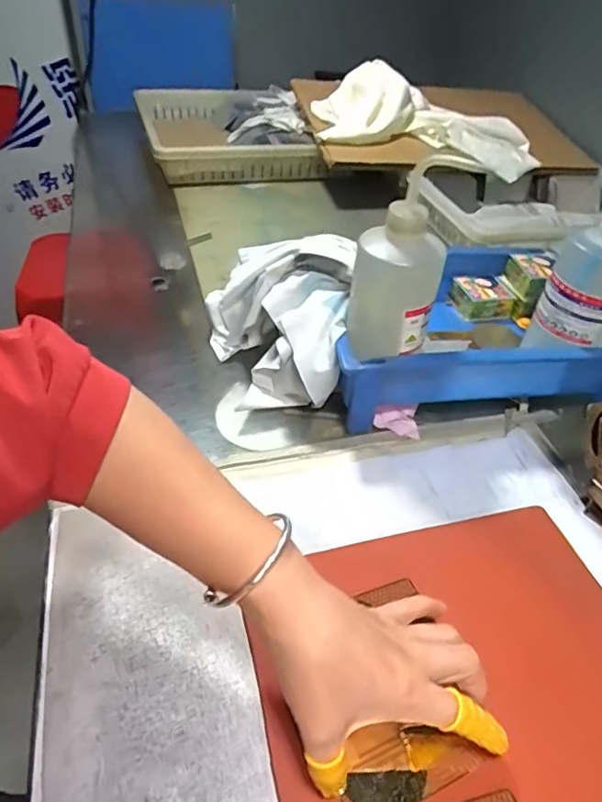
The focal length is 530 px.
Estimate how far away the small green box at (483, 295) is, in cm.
60.7
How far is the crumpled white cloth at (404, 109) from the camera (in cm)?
88.2
